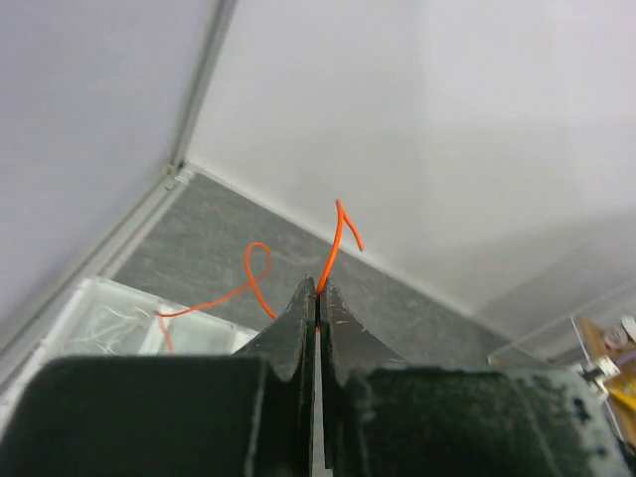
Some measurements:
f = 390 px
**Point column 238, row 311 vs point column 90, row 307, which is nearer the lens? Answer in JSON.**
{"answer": "point column 90, row 307"}

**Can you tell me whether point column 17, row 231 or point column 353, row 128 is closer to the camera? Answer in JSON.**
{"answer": "point column 17, row 231"}

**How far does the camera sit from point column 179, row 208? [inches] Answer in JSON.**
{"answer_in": 31.9}

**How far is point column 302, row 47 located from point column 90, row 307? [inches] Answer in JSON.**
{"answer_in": 22.5}

